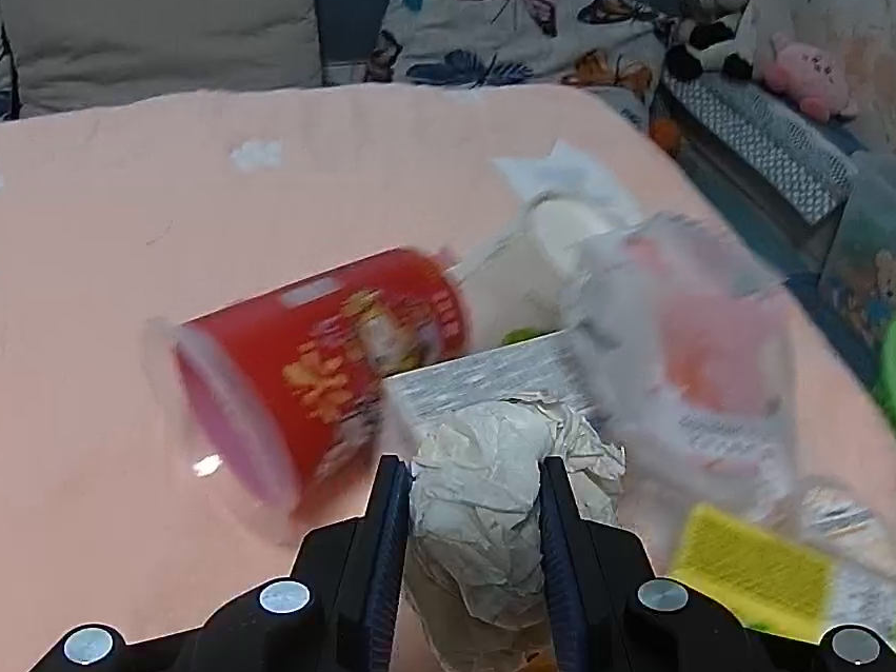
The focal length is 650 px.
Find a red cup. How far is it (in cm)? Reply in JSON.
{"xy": [322, 373], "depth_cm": 21.0}
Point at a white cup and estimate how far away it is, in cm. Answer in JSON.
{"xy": [552, 250], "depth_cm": 26.0}
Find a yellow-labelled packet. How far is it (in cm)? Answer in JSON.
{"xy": [765, 561], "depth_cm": 19.6}
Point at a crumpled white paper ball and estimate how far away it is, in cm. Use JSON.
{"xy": [503, 525], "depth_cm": 10.4}
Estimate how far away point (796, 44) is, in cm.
113.4
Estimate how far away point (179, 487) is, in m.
0.244
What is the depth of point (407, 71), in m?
1.154
